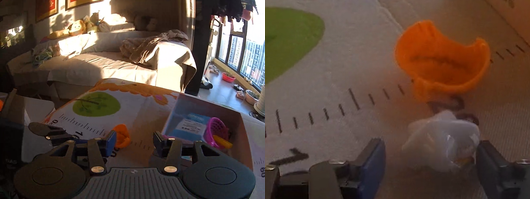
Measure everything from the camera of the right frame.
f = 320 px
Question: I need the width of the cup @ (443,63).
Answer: 2.2 inches.

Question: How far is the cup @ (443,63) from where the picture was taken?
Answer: 8.0 inches.

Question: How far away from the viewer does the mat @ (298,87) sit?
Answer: 8.0 inches.

